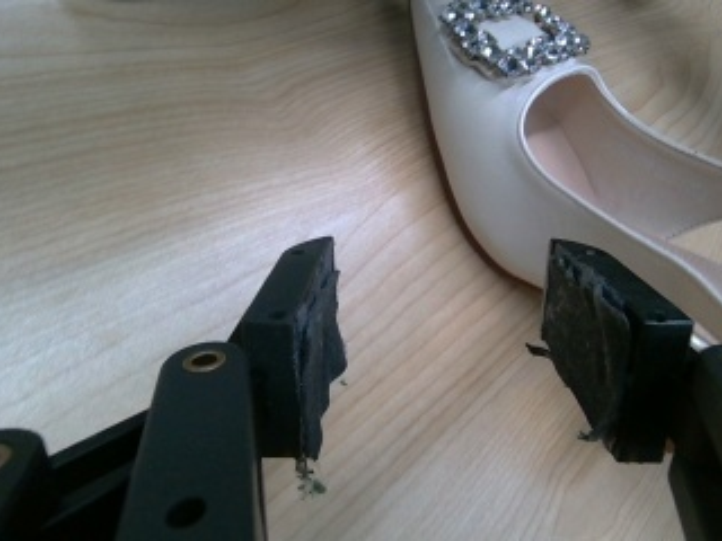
Camera-to-shoe at (614, 192) range? Round it.
=> 20 cm
Camera-to-spot at (235, 260) range? Round it.
=> 15 cm
Camera-to-spot at (648, 206) range? Round it.
=> 19 cm
Camera-to-spot at (14, 366) range? Round it.
=> 12 cm
Camera-to-spot at (580, 499) range? Round it.
=> 16 cm
Camera-to-spot at (256, 158) range? Round it.
=> 16 cm
Which of the two, the spot at (693, 136) or the spot at (292, 451), is further from the camera?
=> the spot at (693, 136)
